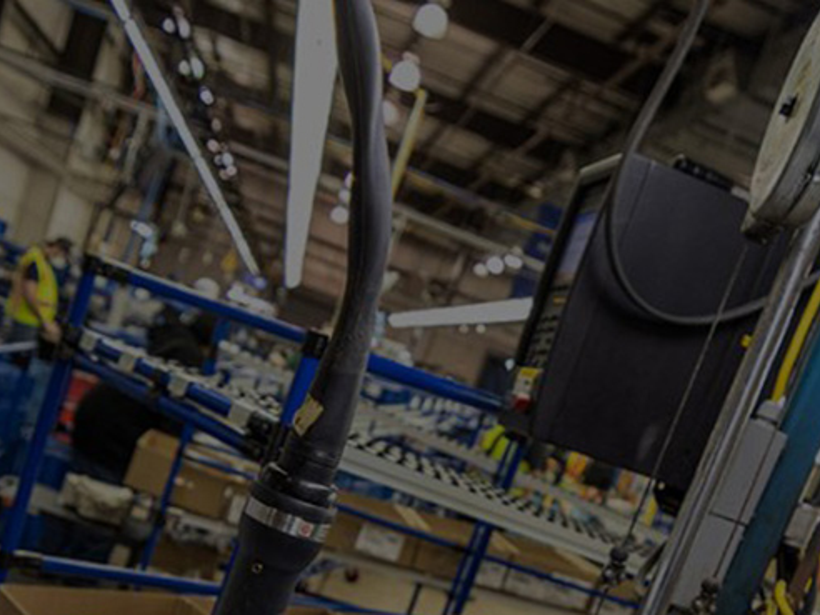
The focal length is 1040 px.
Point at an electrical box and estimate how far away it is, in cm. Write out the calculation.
Pixel: (627, 349)
Endpoints: (599, 460), (685, 169)
Span in the image = sqrt((685 - 599)^2 + (460 - 169)^2) = 303 px
Actual span ≈ 42.8 cm
Distance = focal length * actual span / span in the image = 1040 * 42.8 / 303 = 146.9 cm
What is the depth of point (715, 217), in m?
1.496
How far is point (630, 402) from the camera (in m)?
1.475
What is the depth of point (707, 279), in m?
1.487
